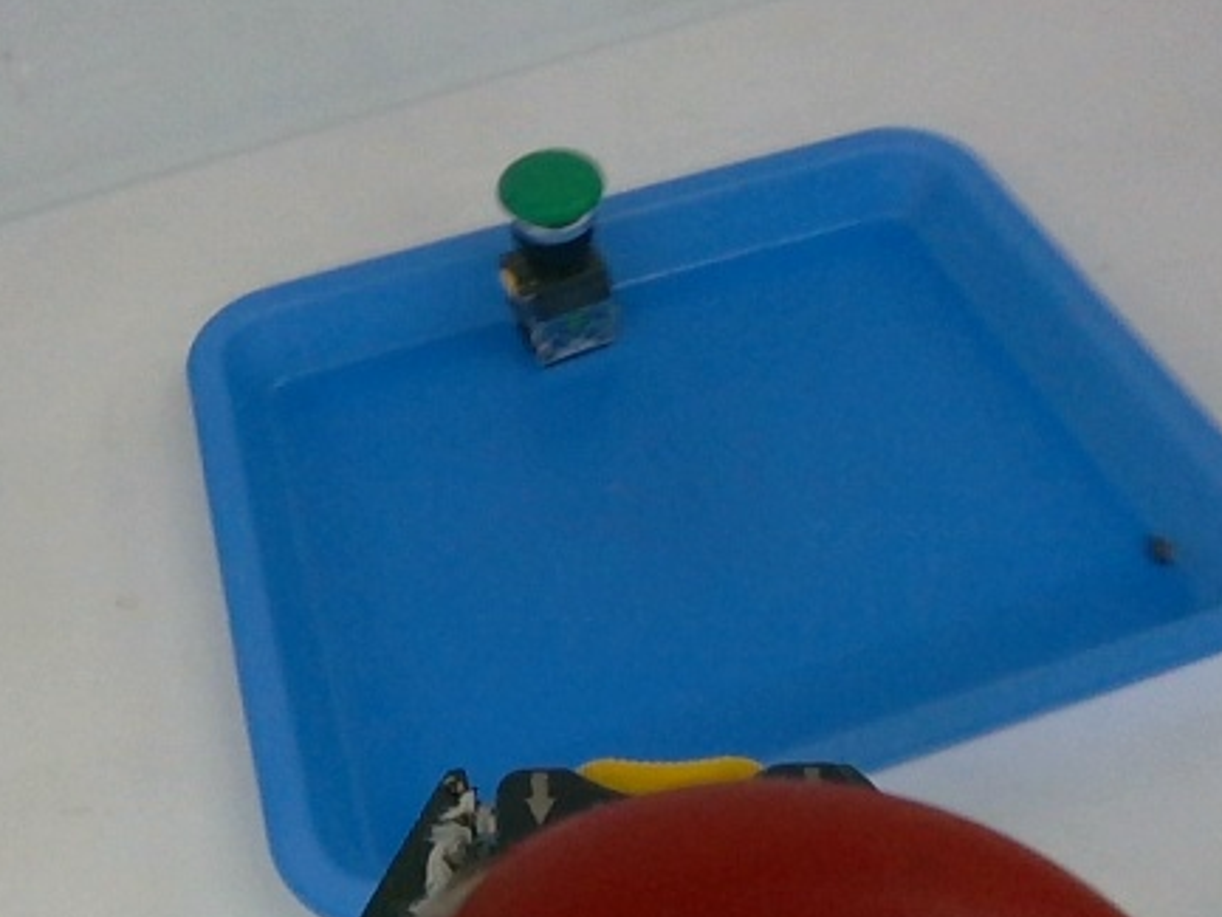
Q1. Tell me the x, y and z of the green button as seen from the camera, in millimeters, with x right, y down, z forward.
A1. (1, -128, 393)

